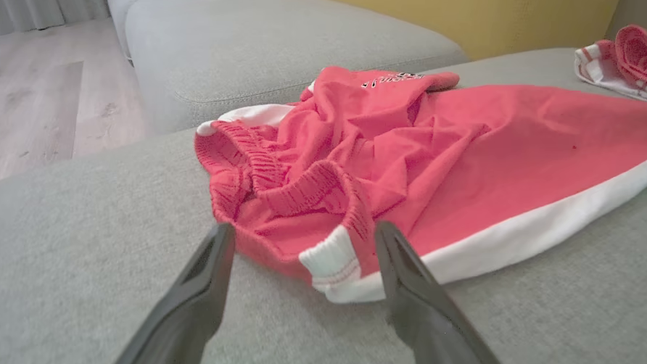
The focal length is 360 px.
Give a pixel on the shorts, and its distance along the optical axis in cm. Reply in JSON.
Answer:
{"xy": [492, 167], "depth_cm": 20.9}

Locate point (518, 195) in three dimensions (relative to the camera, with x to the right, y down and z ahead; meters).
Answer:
(0.106, 0.008, 0.199)

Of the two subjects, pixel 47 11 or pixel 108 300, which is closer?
pixel 108 300

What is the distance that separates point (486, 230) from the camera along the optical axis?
0.537 feet

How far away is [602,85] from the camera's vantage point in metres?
0.37

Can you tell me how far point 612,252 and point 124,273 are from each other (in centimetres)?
24.3

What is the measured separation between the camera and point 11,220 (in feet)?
0.69

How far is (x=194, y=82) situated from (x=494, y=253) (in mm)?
482

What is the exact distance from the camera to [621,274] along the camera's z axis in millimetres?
168

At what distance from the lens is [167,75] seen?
1.873 ft

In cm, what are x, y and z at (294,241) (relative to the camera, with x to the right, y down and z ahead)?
(-1.4, 3.0, 17.3)

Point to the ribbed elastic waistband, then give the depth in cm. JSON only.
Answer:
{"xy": [303, 193], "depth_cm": 17.9}

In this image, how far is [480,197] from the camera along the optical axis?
19.8cm

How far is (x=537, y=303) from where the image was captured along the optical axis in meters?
0.15

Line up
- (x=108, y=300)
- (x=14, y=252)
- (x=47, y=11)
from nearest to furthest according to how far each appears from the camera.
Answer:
(x=108, y=300), (x=14, y=252), (x=47, y=11)

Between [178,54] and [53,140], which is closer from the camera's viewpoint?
[178,54]

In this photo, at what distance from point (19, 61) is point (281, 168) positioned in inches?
98.44

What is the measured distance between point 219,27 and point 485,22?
1.658 feet

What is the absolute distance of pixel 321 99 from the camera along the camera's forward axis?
0.841ft
